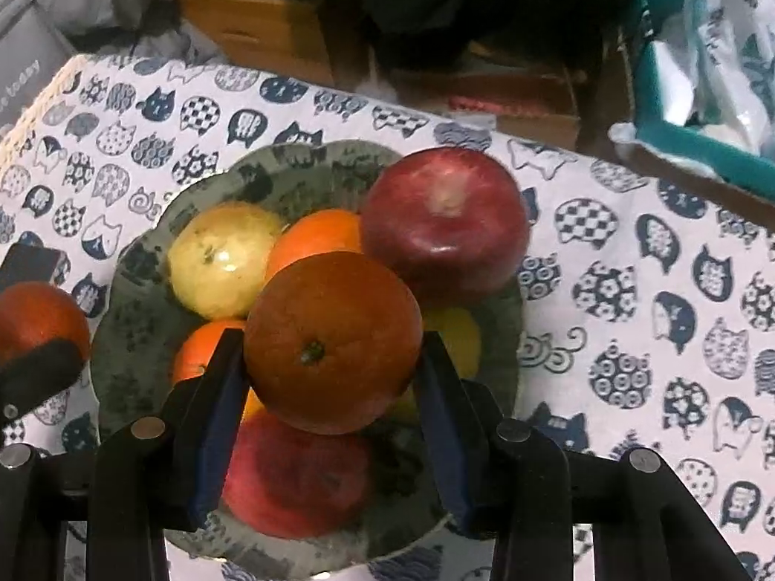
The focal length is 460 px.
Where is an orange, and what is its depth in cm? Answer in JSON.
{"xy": [334, 330], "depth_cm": 10.2}
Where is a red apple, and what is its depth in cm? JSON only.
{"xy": [442, 215], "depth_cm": 17.0}
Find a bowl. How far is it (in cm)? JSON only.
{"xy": [293, 182], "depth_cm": 32.5}
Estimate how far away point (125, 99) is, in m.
0.406
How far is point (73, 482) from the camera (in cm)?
6.4
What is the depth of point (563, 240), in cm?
25.3
